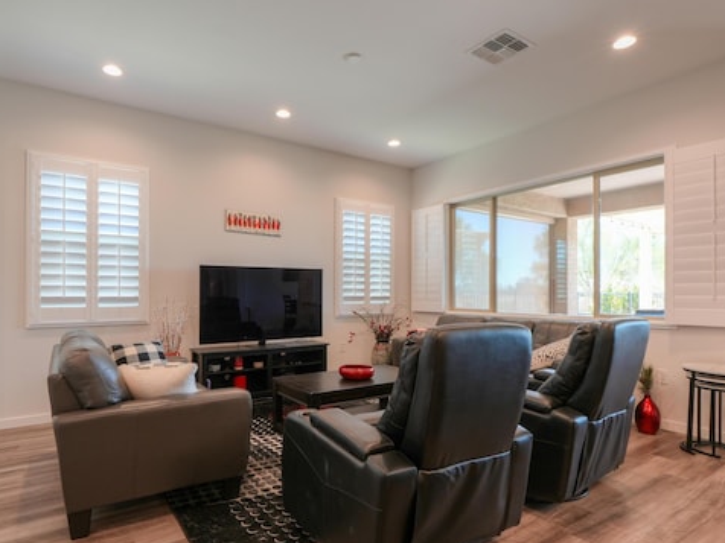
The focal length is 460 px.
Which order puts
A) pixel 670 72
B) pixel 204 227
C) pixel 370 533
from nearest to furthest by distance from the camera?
pixel 370 533 → pixel 670 72 → pixel 204 227

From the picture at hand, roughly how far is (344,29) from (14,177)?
10.0ft

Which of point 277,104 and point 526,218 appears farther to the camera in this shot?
point 526,218

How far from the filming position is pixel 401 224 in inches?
259

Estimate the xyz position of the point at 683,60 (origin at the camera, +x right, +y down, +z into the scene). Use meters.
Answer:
(2.49, -1.64, 3.85)

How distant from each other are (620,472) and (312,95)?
3861mm

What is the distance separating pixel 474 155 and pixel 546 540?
14.8ft

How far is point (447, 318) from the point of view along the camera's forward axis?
5611 millimetres

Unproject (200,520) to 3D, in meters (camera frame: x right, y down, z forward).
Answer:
(-0.86, 1.33, 2.35)

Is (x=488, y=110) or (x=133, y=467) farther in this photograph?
(x=488, y=110)

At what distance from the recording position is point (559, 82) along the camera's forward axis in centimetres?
417

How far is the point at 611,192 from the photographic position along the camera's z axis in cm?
478

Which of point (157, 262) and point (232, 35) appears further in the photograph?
point (157, 262)

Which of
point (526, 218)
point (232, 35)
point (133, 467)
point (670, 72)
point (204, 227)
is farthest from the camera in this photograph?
point (526, 218)

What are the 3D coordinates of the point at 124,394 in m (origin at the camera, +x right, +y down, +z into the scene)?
(-1.29, 0.67, 2.39)

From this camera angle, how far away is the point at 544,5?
10.2 ft

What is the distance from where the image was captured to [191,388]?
2576 millimetres

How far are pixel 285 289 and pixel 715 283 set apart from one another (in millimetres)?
3862

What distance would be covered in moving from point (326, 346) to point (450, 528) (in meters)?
3.43

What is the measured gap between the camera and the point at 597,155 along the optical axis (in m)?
4.64

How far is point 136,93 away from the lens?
13.6ft

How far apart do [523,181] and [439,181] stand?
128 centimetres

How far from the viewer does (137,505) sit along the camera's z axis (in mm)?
2503
